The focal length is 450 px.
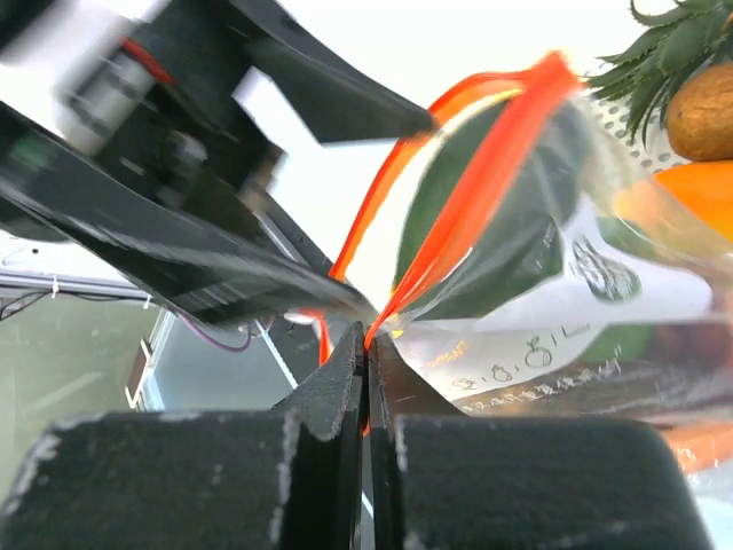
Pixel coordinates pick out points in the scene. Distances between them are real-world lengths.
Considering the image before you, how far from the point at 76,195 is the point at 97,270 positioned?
32.32 inches

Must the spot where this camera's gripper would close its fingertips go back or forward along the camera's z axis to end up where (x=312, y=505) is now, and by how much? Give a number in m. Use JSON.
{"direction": "back", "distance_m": 0.103}

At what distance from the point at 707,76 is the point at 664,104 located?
4.5cm

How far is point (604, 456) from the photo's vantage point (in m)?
0.032

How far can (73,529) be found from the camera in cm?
3.0

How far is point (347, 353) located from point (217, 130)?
14.2cm

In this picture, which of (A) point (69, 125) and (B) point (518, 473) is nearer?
(B) point (518, 473)

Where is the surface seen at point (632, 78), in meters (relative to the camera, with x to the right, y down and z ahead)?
(0.181, -0.139, 0.308)

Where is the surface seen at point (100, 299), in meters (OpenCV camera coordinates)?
(-0.535, 0.042, 0.875)

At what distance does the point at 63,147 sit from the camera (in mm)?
146

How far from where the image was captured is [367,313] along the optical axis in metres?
0.171

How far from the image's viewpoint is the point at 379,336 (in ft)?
0.417

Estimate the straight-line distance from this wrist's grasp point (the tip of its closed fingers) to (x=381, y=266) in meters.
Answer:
0.379

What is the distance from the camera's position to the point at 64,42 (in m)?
0.171

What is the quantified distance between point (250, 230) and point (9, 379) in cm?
197.1

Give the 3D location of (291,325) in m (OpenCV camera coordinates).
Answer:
(-0.112, 0.067, 0.630)

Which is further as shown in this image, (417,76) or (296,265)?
(417,76)

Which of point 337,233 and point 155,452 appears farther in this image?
point 337,233

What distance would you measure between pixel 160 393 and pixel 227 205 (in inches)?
34.73

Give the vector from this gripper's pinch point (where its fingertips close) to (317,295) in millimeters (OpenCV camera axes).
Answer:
(-19, -11, 16)

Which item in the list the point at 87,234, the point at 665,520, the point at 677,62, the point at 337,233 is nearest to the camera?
the point at 665,520

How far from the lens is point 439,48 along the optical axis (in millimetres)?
509

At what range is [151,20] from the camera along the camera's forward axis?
17.4cm

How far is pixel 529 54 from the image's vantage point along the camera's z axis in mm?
382

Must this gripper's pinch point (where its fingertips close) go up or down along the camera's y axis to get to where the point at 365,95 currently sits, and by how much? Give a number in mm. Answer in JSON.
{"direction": "up", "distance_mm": 100}

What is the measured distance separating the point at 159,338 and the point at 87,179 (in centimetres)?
94.1

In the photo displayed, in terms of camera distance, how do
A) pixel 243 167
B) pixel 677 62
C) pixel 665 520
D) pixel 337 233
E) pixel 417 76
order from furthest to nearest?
pixel 337 233 → pixel 417 76 → pixel 677 62 → pixel 243 167 → pixel 665 520
